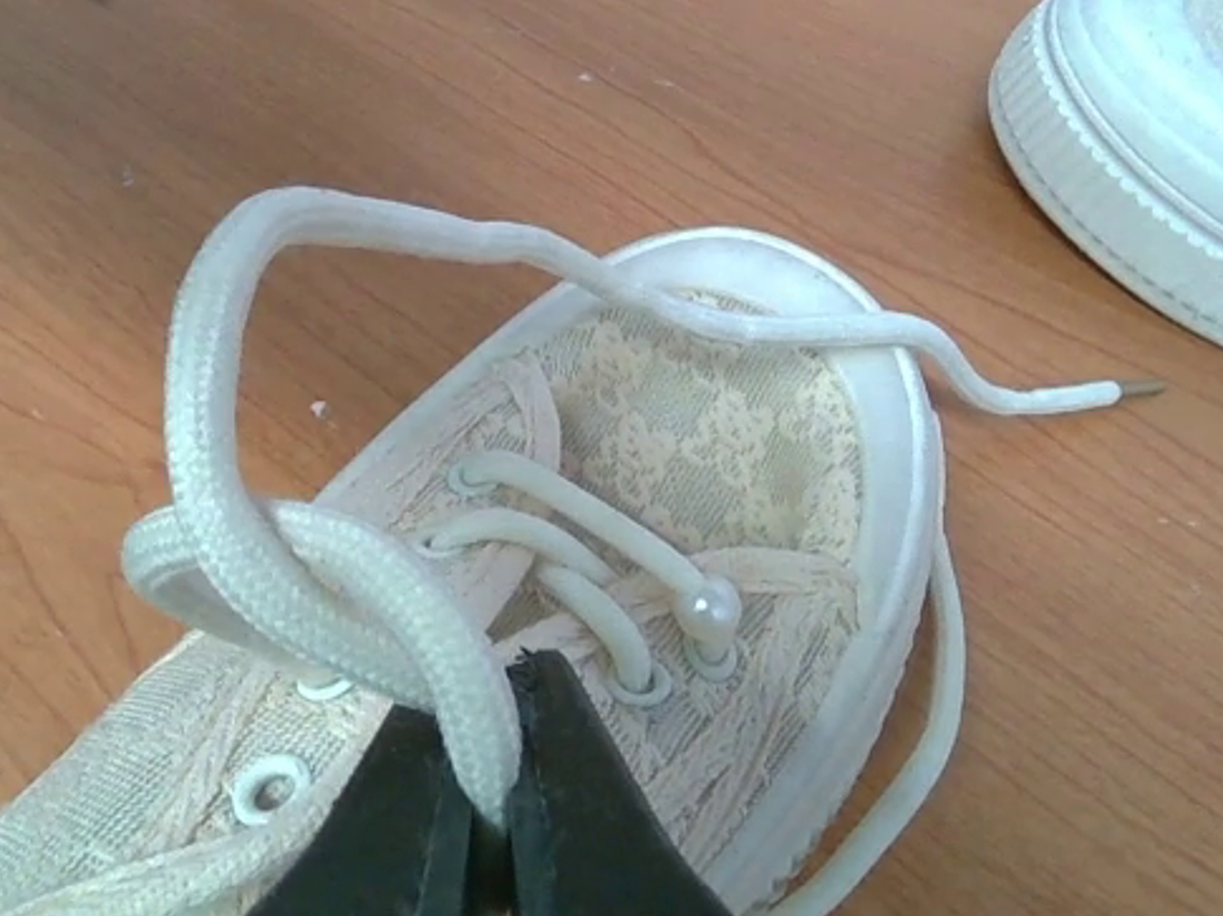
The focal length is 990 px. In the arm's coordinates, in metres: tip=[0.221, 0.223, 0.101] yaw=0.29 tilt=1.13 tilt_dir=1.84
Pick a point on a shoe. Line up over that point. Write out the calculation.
Shoe: pixel (1136, 97)
Spot straight below the gripper: (488, 709)
Offset right in the image ≈ 0.157 m
Offset up in the image ≈ 0.166 m
Image right, in the arm's axes = (cos(yaw), sin(yaw)) = (cos(0.29), sin(0.29)) = (0.958, 0.286)
Image up, in the arm's axes = (-sin(yaw), cos(yaw)) = (-0.286, 0.958)
Move = offset right × image right + offset up × image up = 0.157 × (0.958, 0.286) + 0.166 × (-0.286, 0.958) = (0.103, 0.204) m
New position = tip + move = (0.221, 0.223) + (0.103, 0.204) = (0.324, 0.427) m
Length of the move = √(0.103² + 0.204²) = 0.229 m
Lined up to begin with (within 0.02 m)? 0.229 ≥ 0.02, so no
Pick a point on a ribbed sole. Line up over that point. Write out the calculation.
Ribbed sole: pixel (1072, 165)
Spot straight below the gripper: (488, 709)
Offset right in the image ≈ 0.150 m
Offset up in the image ≈ 0.164 m
Image right, in the arm's axes = (cos(yaw), sin(yaw)) = (cos(0.29), sin(0.29)) = (0.958, 0.286)
Image up, in the arm's axes = (-sin(yaw), cos(yaw)) = (-0.286, 0.958)
Move = offset right × image right + offset up × image up = 0.150 × (0.958, 0.286) + 0.164 × (-0.286, 0.958) = (0.097, 0.200) m
New position = tip + move = (0.221, 0.223) + (0.097, 0.200) = (0.318, 0.423) m
Length of the move = √(0.097² + 0.200²) = 0.222 m
Lined up to begin with (within 0.02 m)? 0.222 ≥ 0.02, so no
